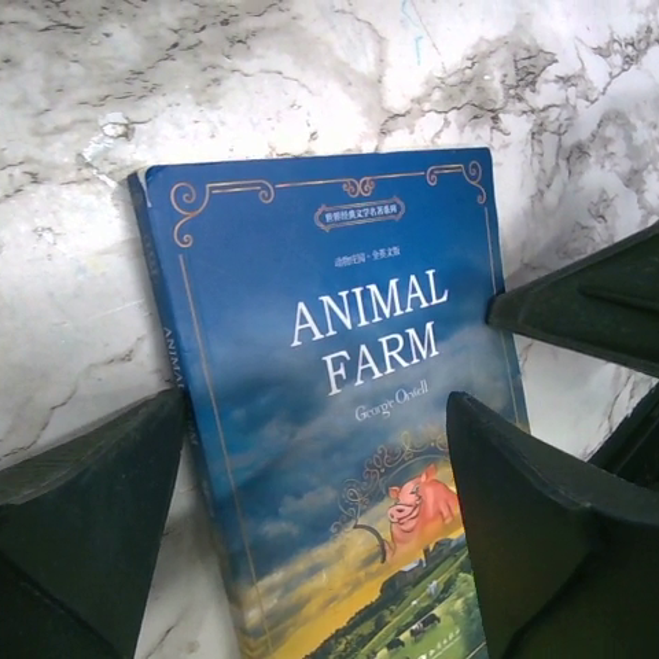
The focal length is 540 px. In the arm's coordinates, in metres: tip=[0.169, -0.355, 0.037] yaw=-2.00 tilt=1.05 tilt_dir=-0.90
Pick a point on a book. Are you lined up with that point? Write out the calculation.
Book: pixel (326, 284)
Spot straight below the gripper: (279, 398)
Error right in the picture ≈ 0.017 m
Error up in the picture ≈ 0.035 m
Picture right, in the arm's axes = (cos(yaw), sin(yaw)) = (cos(-2.00), sin(-2.00)) = (-0.416, -0.909)
Picture up, in the arm's axes = (-sin(yaw), cos(yaw)) = (0.909, -0.416)
Move = error right × picture right + error up × picture up = 0.017 × (-0.416, -0.909) + 0.035 × (0.909, -0.416) = (0.025, -0.030) m
New position = tip + move = (0.169, -0.355) + (0.025, -0.030) = (0.194, -0.385) m
Length of the move = √(0.025² + (-0.030)²) = 0.039 m
Lined up (within 0.02 m)? 0.039 ≥ 0.02, so no
